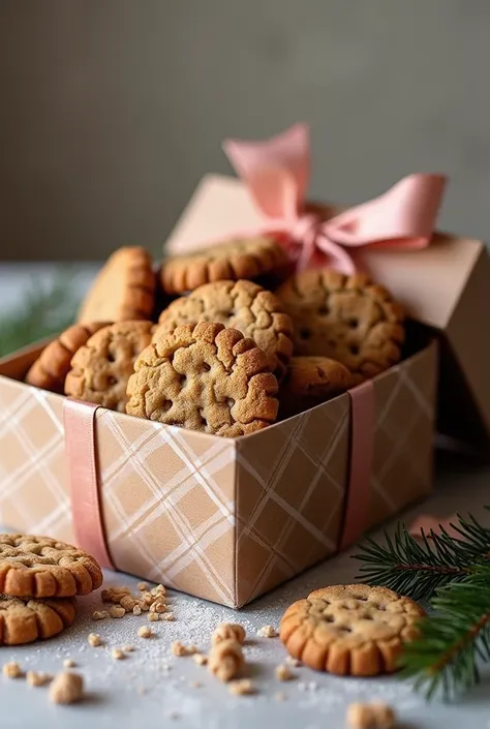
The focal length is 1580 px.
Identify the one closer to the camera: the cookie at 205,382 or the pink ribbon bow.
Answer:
the cookie
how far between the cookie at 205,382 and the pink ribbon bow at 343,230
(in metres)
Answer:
roughly 0.171 m
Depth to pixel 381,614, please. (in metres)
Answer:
roughly 0.630 m
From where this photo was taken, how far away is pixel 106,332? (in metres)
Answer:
roughly 0.720 m
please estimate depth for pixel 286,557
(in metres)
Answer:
roughly 0.691 m
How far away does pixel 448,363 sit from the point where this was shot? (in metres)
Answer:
roughly 0.781 m
